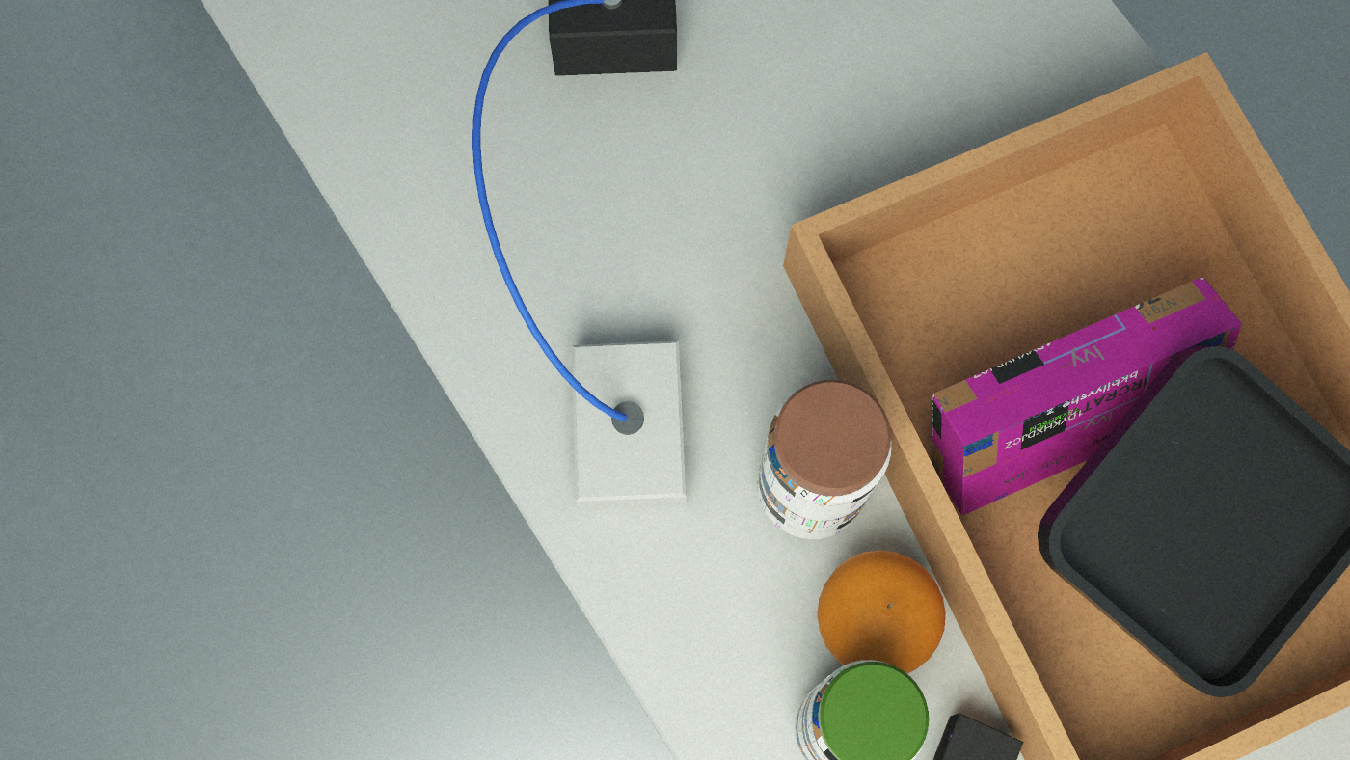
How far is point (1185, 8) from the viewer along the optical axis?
1903mm

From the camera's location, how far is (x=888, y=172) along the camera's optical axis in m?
1.04

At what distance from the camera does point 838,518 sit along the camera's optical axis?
901mm

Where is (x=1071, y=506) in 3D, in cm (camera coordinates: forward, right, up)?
(86.5, 22.8, -7.3)

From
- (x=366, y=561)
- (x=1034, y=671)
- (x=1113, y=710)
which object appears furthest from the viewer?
(x=366, y=561)

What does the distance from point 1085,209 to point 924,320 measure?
13.9 centimetres

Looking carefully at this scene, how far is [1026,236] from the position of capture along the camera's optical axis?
40.32 inches

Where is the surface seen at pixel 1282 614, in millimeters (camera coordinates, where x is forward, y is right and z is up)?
(894, 362, -140)

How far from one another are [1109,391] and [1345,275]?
1060 millimetres

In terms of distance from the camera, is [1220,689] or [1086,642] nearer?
[1220,689]

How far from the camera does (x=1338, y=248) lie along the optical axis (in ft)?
5.95

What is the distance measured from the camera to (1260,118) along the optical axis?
6.107ft

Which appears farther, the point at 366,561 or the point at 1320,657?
the point at 366,561

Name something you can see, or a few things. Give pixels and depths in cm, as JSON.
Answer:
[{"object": "jar", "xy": [863, 715], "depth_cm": 79.4}]

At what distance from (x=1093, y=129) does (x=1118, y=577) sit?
0.30m

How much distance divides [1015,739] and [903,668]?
0.265ft

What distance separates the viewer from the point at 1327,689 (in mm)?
878

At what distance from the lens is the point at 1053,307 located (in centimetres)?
101.0
